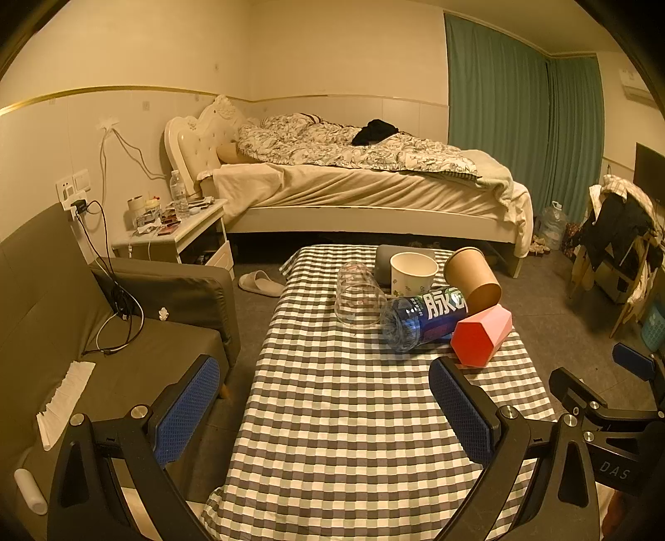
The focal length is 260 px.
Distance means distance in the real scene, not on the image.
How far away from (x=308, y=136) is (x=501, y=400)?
1910mm

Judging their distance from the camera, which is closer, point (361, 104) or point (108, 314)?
point (108, 314)

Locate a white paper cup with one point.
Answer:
(414, 273)

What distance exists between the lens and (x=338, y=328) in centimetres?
36.5

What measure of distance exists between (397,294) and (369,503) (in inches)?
11.25

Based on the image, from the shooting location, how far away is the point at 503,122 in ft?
6.57

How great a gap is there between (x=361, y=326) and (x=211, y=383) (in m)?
0.29

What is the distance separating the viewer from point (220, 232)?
1.26 metres

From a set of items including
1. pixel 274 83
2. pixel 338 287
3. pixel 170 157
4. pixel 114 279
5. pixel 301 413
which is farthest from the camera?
pixel 274 83

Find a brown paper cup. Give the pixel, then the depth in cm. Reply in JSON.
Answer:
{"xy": [474, 279], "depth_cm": 34.9}

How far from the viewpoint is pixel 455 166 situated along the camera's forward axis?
108.8cm

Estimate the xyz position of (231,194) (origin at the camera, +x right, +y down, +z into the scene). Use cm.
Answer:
(-49.0, -48.3, 125.5)

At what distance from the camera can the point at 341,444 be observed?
0.740 feet

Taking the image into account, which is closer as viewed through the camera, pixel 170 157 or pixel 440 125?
pixel 170 157

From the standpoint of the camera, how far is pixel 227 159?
4.756 ft

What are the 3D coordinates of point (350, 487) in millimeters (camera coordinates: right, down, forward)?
(26, 190, 185)

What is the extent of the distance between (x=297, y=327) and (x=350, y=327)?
0.08 m

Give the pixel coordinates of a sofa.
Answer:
(83, 333)

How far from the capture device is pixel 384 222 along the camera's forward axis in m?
1.28

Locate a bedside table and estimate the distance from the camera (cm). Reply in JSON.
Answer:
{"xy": [175, 233], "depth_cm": 82.9}

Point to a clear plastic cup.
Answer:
(358, 298)

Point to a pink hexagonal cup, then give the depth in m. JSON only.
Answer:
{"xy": [482, 335], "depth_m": 0.266}

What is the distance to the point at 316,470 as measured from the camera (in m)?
0.20
